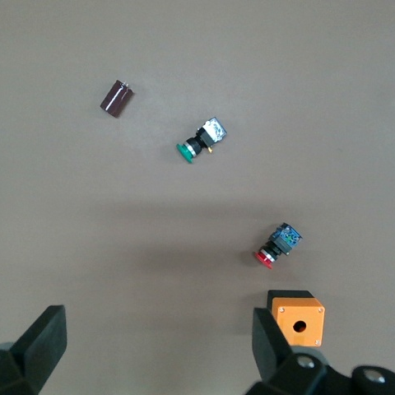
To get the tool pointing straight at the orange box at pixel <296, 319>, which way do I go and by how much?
Adjust 199 mm right and 176 mm down.

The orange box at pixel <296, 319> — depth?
It's roughly 517 mm from the lens.

